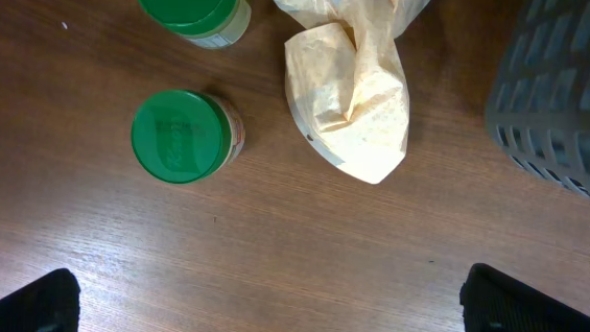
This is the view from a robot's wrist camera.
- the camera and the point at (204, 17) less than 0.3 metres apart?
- yes
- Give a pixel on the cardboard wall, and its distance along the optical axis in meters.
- I can't spot any cardboard wall.
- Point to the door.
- I'd need a view that shows the door, and this one doesn't.
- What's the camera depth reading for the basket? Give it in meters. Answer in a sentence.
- The depth is 0.176 metres.
